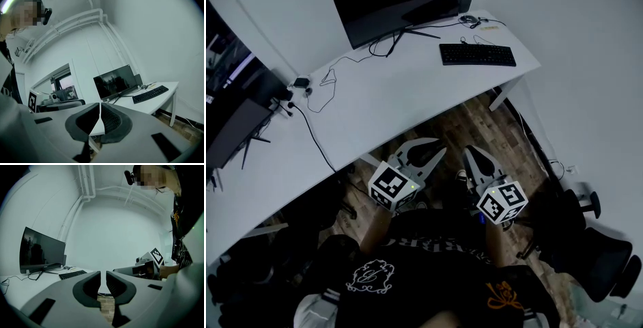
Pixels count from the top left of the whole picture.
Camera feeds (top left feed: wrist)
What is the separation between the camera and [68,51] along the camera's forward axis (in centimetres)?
108.8

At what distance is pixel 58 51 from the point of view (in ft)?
3.59

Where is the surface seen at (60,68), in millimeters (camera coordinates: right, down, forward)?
(-1062, -309, 1129)

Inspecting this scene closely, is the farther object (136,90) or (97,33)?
(97,33)

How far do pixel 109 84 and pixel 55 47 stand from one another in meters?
1.92

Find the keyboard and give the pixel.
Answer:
(150, 94)

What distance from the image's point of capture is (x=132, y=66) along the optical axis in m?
1.01

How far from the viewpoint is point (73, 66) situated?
1068 mm

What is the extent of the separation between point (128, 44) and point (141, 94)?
1.16 m

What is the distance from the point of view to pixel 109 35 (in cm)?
102.1

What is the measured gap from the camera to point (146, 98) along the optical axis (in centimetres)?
49.0

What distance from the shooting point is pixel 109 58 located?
1.07 m

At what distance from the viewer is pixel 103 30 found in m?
1.10

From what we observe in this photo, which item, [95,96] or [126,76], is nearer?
[126,76]

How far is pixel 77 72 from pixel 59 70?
60.3 centimetres

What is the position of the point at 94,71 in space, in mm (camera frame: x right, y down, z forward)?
(-147, -204, 1066)

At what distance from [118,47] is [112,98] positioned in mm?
1094
